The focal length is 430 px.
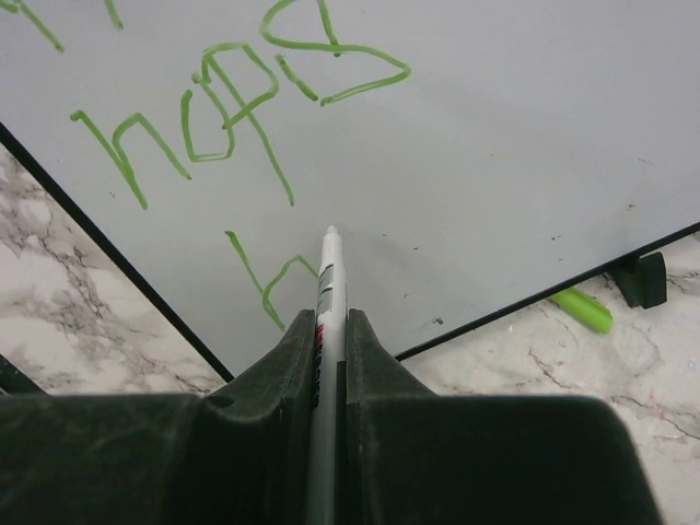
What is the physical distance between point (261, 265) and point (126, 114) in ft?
0.282

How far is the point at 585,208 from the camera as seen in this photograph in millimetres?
210

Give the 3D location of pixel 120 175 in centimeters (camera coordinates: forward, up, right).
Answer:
(17.4, 3.6, -9.5)

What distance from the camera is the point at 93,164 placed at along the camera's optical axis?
170 mm

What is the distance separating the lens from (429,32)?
6.02 inches

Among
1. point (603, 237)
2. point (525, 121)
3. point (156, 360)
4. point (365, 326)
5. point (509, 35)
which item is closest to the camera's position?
point (365, 326)

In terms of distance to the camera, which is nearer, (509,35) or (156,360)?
(509,35)

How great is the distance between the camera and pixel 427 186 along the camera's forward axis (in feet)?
0.634

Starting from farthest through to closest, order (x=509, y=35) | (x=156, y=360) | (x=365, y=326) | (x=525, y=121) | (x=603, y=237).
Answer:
1. (x=156, y=360)
2. (x=603, y=237)
3. (x=525, y=121)
4. (x=509, y=35)
5. (x=365, y=326)

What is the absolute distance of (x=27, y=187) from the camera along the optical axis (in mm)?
386

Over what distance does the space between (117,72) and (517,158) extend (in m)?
0.162

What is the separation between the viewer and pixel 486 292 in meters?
0.239

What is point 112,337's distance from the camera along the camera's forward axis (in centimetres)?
32.7

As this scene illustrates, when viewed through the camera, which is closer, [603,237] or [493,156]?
[493,156]

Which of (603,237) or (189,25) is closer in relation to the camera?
(189,25)

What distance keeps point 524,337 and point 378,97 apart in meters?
0.173

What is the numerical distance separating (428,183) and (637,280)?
0.441 feet

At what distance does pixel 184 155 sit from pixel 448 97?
10.8 cm

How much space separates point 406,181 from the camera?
19.0 cm

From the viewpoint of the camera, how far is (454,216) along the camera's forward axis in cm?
20.5

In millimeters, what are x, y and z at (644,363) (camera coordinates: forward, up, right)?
(243, -57, 167)

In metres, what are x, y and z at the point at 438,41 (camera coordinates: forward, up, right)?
(0.155, 0.081, 0.031)

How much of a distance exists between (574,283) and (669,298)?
5.9 centimetres
